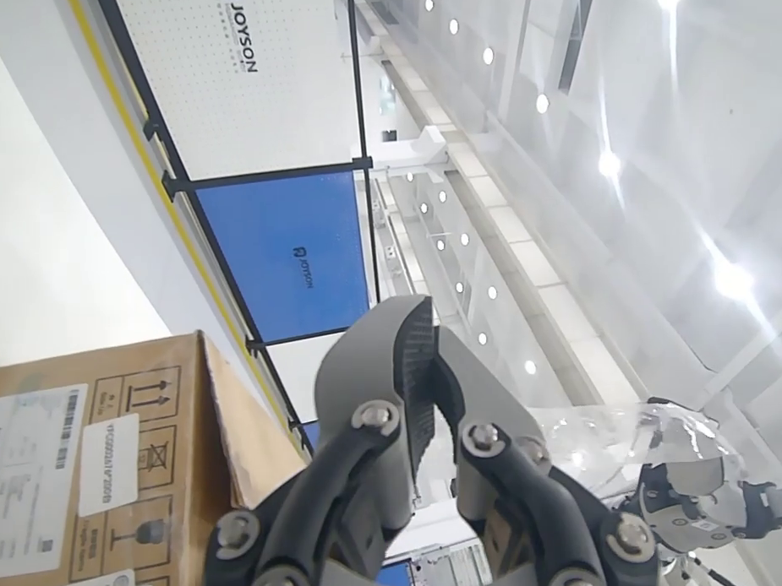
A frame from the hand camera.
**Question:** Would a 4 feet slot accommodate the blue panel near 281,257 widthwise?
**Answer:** yes

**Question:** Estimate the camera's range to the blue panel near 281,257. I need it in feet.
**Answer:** about 9.1 feet

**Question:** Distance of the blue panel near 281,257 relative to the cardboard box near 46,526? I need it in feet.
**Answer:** about 9.1 feet

